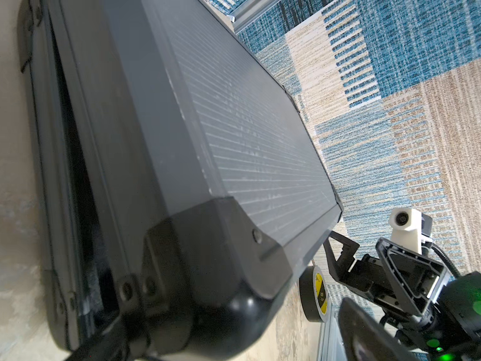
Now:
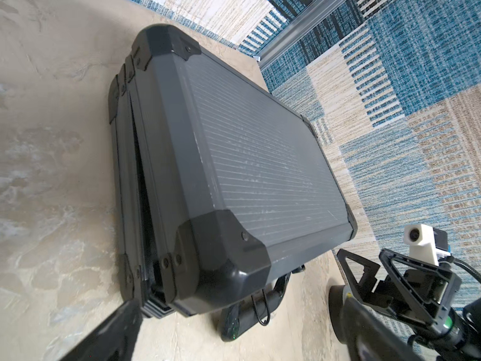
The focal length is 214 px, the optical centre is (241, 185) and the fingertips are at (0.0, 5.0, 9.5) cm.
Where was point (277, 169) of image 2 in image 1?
[273, 142]
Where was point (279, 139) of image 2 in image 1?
[269, 106]
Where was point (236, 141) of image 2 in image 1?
[226, 98]
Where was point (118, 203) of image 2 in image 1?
[41, 192]
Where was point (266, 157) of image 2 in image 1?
[261, 125]
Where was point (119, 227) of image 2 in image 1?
[43, 229]
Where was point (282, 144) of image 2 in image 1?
[273, 113]
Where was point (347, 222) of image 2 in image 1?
[336, 203]
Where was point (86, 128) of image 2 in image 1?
out of view
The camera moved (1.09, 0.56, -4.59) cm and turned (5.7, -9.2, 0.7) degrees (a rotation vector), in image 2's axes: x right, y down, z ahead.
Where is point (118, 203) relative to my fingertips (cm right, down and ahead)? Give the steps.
In image 1: (41, 192)
Lens distortion: small
Without the rotation = (41, 192) rotated by (-5.7, 9.2, -0.7) degrees = (96, 213)
Shift in x = 96 − 118 = -22 px
Pixels from centre = 96 − 241 = -145 px
Depth = (focal length × move right − pixels from centre × move ahead) ÷ shift = (214 × 1.09 − (-145) × (-4.59)) ÷ (-22) = (233.26 − 665.55) ÷ (-22) = -432.29 ÷ (-22) = 19.6 cm
Right of the camera ≈ -11.2 cm
Down from the camera ≈ 1.5 cm
From the fingertips = (right, down, depth) − fingertips = (-11.2, 1.5, 19.6) − (0.0, 5.0, 9.5) = (-11.2, -3.5, 10.1) cm
Between the fingers? no
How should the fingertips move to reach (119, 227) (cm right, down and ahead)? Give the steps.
In image 1: (43, 229)
Lens distortion: small
Without the rotation = (43, 229) rotated by (-5.7, 9.2, -0.7) degrees = (96, 247)
Shift in x = 96 − 119 = -23 px
Pixels from centre = 96 − 241 = -145 px
Depth = (focal length × move right − pixels from centre × move ahead) ÷ shift = (214 × 1.09 − (-145) × (-4.59)) ÷ (-23) = (233.26 − 665.55) ÷ (-23) = -432.29 ÷ (-23) = 18.8 cm
Right of the camera ≈ -10.7 cm
Down from the camera ≈ 3.5 cm
From the fingertips = (right, down, depth) − fingertips = (-10.7, 3.5, 18.8) − (0.0, 5.0, 9.5) = (-10.7, -1.5, 9.3) cm
Between the fingers? no
